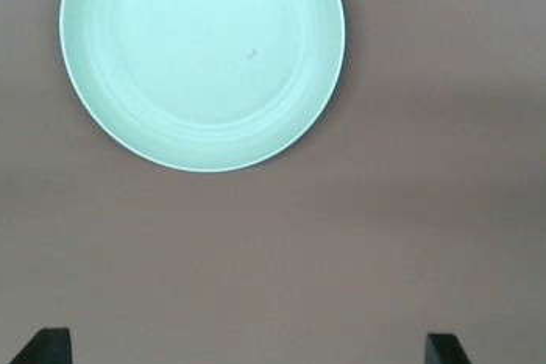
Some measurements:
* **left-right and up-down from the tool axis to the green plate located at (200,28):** left 2.5 in, then up 3.9 in
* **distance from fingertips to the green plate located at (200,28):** 14.5 in
